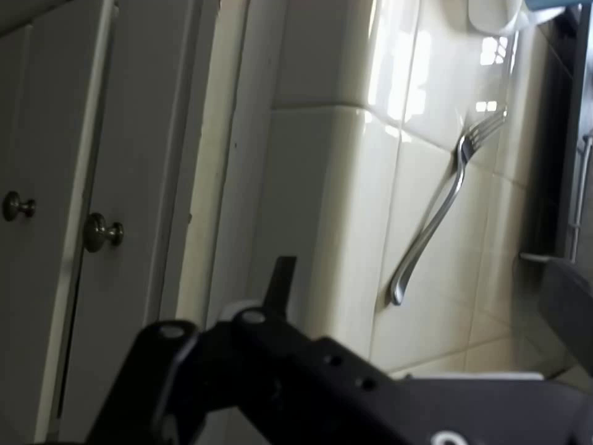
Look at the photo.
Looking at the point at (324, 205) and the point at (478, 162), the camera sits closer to the point at (324, 205).
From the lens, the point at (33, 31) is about 511 mm away.
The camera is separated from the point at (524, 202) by 446 mm.
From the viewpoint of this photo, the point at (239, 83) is 296 mm away.
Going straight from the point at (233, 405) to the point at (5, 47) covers 618 mm.
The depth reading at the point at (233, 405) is 119 mm.
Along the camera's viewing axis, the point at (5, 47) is 574 mm out.
